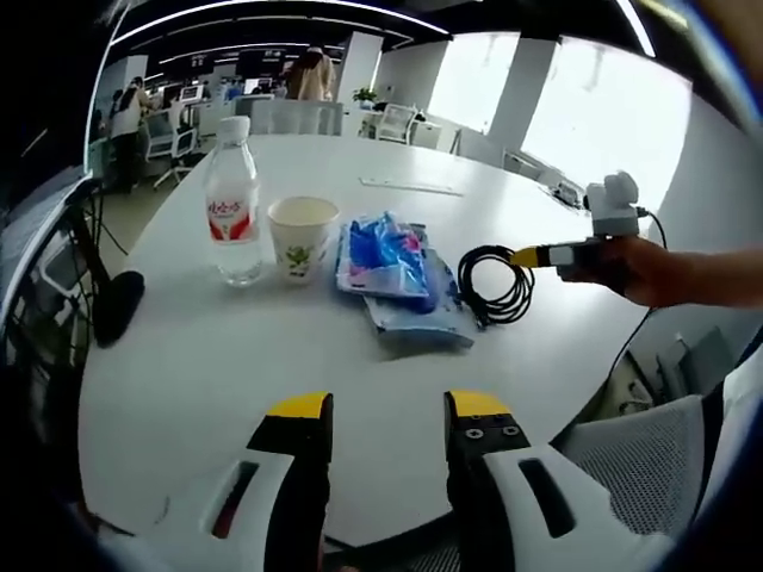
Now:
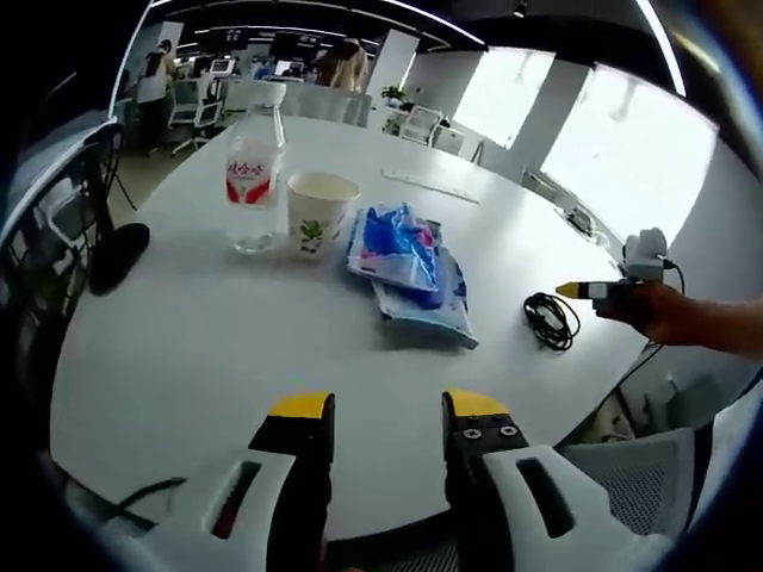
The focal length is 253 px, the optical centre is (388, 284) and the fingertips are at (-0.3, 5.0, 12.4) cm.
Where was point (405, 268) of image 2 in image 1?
[394, 278]
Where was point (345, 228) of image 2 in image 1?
[330, 247]
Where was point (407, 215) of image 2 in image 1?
[389, 223]
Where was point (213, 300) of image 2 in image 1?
[214, 337]
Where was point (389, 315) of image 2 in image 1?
[383, 327]
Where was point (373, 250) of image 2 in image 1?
[361, 265]
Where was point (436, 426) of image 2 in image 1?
[439, 426]
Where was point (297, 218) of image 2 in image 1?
[282, 246]
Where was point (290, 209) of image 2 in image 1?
[274, 237]
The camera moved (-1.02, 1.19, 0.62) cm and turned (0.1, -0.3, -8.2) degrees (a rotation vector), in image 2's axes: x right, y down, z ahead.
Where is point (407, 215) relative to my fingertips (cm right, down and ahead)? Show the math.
Same point in image 1: (389, 223)
Lens distortion: small
With the camera's turn undone = (389, 223) rotated by (-0.1, 0.3, 8.2) degrees = (399, 224)
Disparity in y = 224 − 215 = 9 px, too small to triangulate
Depth ≈ 33.3 cm
Right of the camera ≈ 2.5 cm
Down from the camera ≈ -9.4 cm
From the fingertips = (right, down, depth) − fingertips = (2.5, -9.4, 33.3) − (-0.3, 5.0, 12.4) = (2.8, -14.4, 20.9) cm
Is that point where the fingertips would close? no
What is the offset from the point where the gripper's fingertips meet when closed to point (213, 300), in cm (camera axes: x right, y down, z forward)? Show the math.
Same point in image 1: (214, 337)
Lens distortion: too large to triangulate
Depth ≈ 18.9 cm
Right of the camera ≈ -15.9 cm
Down from the camera ≈ 1.5 cm
From the fingertips = (right, down, depth) − fingertips = (-15.9, 1.5, 18.9) − (-0.3, 5.0, 12.4) = (-15.6, -3.5, 6.5) cm
Is that point where the fingertips would close? no
